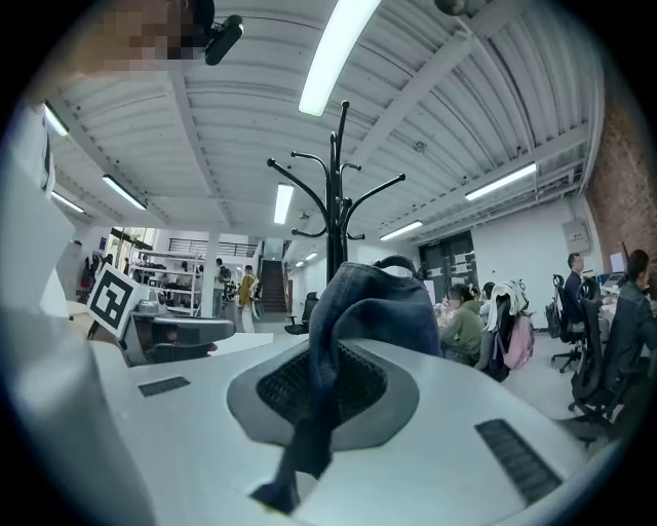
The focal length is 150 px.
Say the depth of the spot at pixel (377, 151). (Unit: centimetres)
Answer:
Approximately 175.1 cm
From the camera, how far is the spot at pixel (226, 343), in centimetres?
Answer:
Approximately 97.3 cm
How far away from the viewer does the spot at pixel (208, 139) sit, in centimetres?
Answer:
Approximately 134.6 cm
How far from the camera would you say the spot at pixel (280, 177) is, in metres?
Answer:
Approximately 2.256 m
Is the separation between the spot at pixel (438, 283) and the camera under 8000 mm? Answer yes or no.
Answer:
Yes
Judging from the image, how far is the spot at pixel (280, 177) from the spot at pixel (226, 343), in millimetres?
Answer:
Approximately 2349 mm
